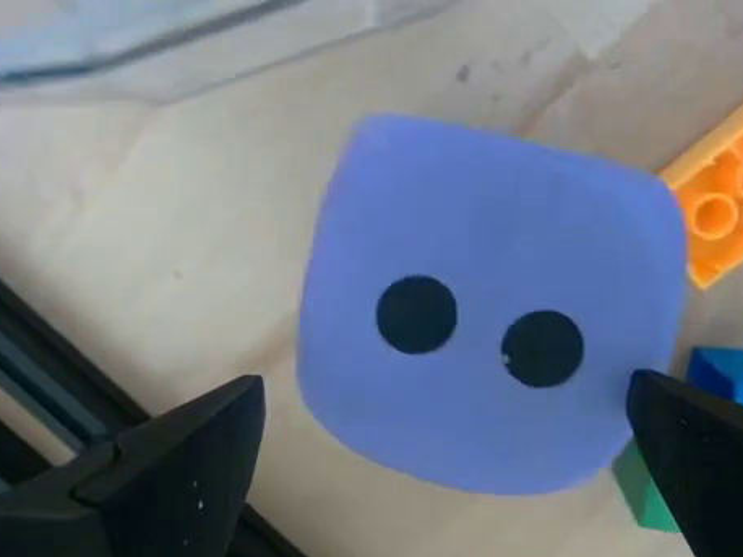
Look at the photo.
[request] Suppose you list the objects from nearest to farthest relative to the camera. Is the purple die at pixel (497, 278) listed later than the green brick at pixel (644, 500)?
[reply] no
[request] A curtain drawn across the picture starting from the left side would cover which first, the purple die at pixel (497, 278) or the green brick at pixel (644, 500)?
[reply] the purple die
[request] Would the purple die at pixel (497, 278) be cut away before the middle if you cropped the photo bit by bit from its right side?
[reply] yes
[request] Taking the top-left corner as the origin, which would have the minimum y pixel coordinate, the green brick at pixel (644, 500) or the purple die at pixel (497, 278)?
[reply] the purple die
